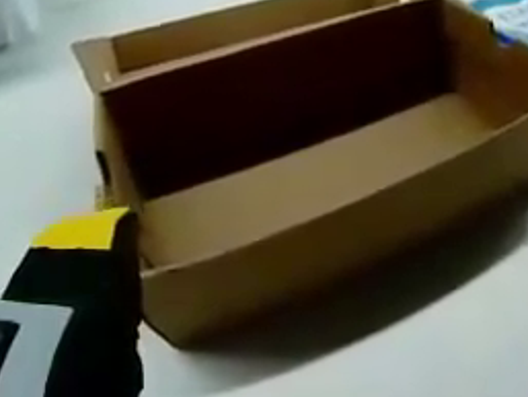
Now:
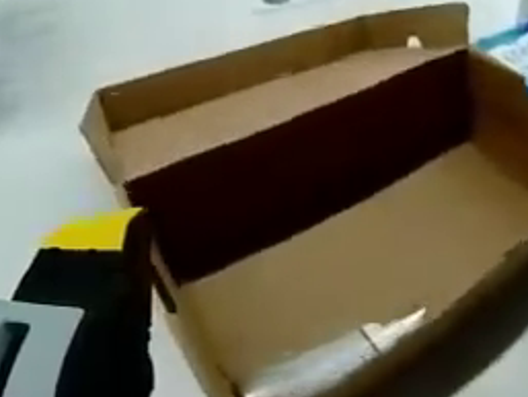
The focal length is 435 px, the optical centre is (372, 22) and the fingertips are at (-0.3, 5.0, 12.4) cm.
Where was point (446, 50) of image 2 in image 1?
out of view
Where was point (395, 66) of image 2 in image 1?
[368, 10]
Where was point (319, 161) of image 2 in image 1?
[288, 92]
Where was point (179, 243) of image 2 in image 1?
[150, 159]
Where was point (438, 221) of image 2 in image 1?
[399, 146]
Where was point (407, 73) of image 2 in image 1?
[376, 14]
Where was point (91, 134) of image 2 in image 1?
[85, 58]
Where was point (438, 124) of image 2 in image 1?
[416, 71]
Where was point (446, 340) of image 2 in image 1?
[395, 259]
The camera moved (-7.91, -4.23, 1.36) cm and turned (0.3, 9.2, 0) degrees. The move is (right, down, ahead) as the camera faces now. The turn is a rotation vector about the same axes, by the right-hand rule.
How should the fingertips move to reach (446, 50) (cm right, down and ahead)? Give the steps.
In image 1: out of view, so can't triangulate
Depth ≈ 35.4 cm
Right of the camera = (x - centre x) * depth / focal length = (446 - 372) * 35.4 / 435 = 6.0 cm
Down from the camera = (y - centre y) * depth / focal length = (50 - 22) * 35.4 / 435 = 2.3 cm
From the fingertips = (right, down, depth) - fingertips = (6.0, 2.3, 35.4) - (-0.3, 5.0, 12.4) = (6.3, -2.7, 23.0) cm
Between the fingers? no
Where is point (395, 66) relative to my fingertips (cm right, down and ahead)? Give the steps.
In image 1: (368, 10)
Lens distortion: small
Corrected for the turn = (368, 10) rotated by (-0.3, -9.2, 0) degrees = (297, 12)
Shift in x = 297 - 395 = -98 px
Pixels from centre = 297 - 372 = -75 px
Depth = (focal length * move right - pixels from centre * move ahead) / shift = (435 * (-7.91) - (-75) * 1.36) / (-98) = (-3440.85 - (-102)) / (-98) = -3338.85 / (-98) = 34.1 cm
Right of the camera = (x - centre x) * depth / focal length = (395 - 372) * 34.1 / 435 = 1.8 cm
Down from the camera = (y - centre y) * depth / focal length = (66 - 22) * 34.1 / 435 = 3.4 cm
From the fingertips = (right, down, depth) - fingertips = (1.8, 3.4, 34.1) - (-0.3, 5.0, 12.4) = (2.1, -1.6, 21.7) cm
Between the fingers? no
